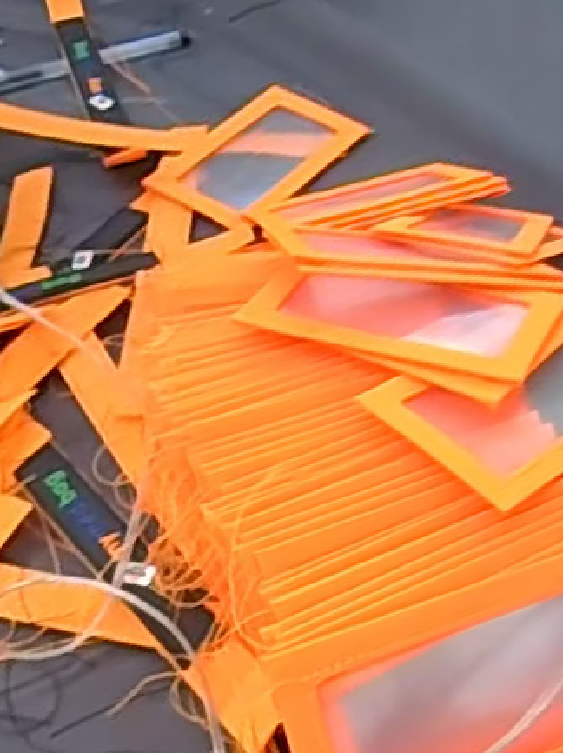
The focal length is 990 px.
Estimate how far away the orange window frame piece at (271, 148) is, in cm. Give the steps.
Opposite edges: (145, 186), (369, 130)
True span ≈ 12.0 cm
Apparent span = √((369 − 145)² + (186 − 130)²) = 231 px
Depth = focal length × true span ÷ apparent span = 990 × 12.0 ÷ 231 = 51.4 cm
